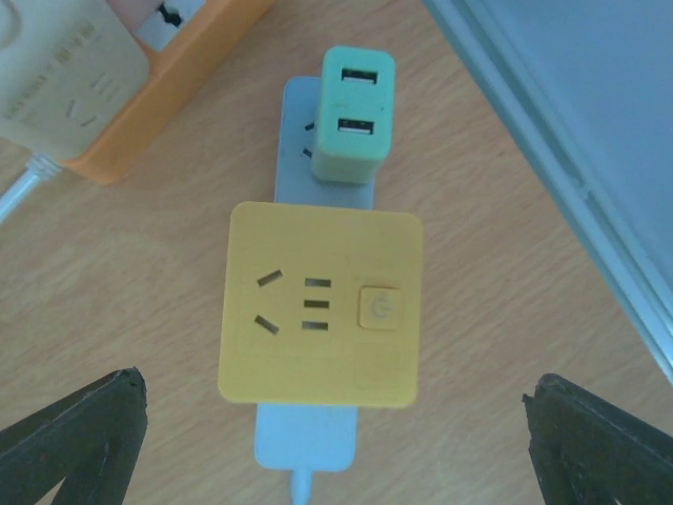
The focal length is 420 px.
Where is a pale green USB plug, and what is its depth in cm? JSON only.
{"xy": [353, 123], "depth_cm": 14.2}
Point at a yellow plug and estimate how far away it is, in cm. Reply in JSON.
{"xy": [321, 323], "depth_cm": 12.3}
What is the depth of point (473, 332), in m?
0.213
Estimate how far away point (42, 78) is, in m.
0.124
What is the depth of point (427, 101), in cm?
22.0
